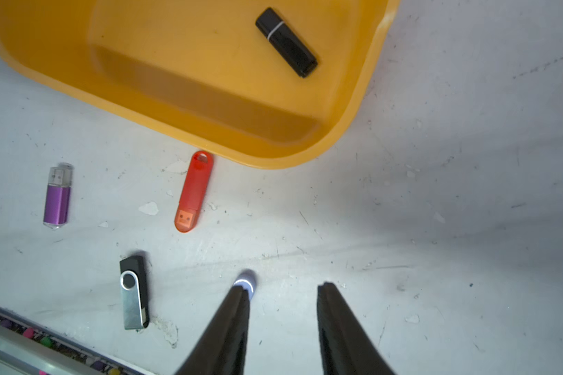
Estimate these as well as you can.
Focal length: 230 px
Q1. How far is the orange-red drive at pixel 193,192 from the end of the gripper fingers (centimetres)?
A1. Around 12.3 cm.

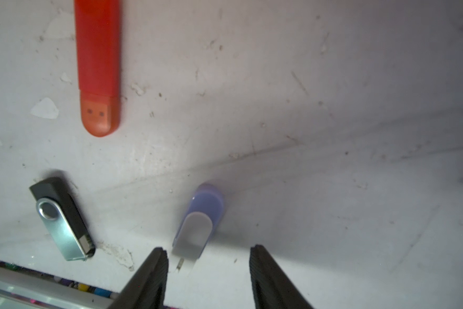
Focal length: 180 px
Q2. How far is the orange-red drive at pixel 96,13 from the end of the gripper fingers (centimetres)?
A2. Around 11.8 cm.

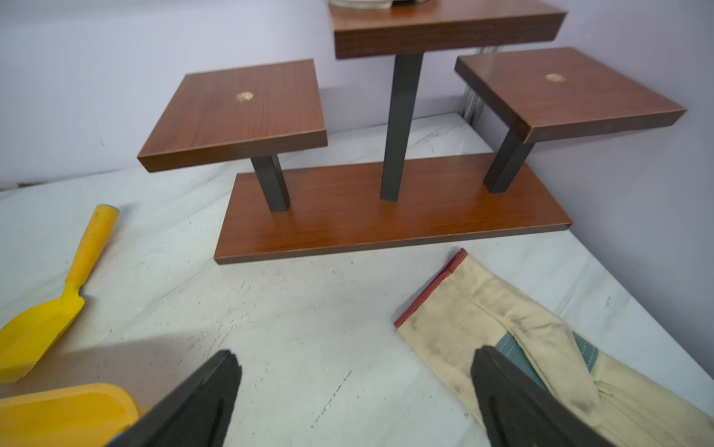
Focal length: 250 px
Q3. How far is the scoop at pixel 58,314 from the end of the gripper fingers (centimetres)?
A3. Around 38.8 cm.

